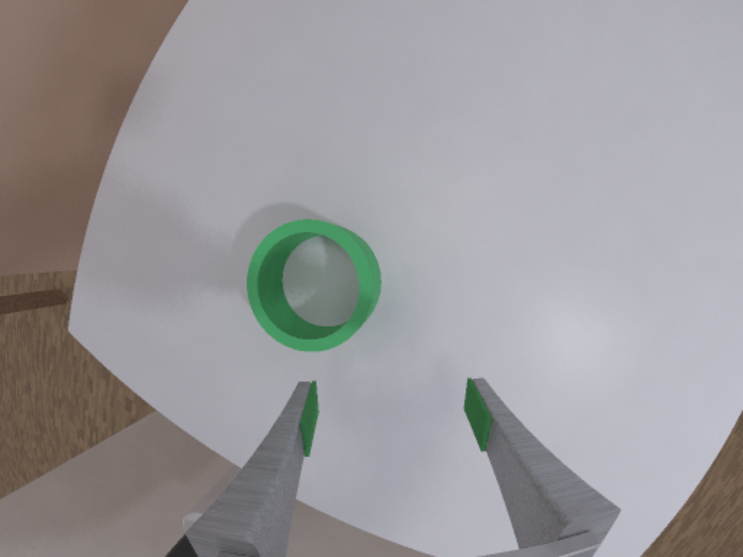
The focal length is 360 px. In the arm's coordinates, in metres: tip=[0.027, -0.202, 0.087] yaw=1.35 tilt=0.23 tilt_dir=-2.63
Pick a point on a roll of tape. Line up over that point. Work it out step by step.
Roll of tape: at (273, 292)
Spot straight below the gripper: (407, 335)
Error right in the picture ≈ -0.105 m
Error up in the picture ≈ 0.037 m
Picture right, in the arm's axes = (cos(yaw), sin(yaw)) = (cos(1.35), sin(1.35)) = (0.219, 0.976)
Picture up, in the arm's axes = (-sin(yaw), cos(yaw)) = (-0.976, 0.219)
Move = error right · picture right + error up · picture up = -0.105 · (0.219, 0.976) + 0.037 · (-0.976, 0.219) = (-0.059, -0.094) m
Goal = tip + move = (0.027, -0.202) + (-0.059, -0.094) = (-0.032, -0.296) m
Length of the move = √((-0.059)² + (-0.094)²) = 0.111 m
Already lined up (within 0.02 m)? 0.111 ≥ 0.02, so no
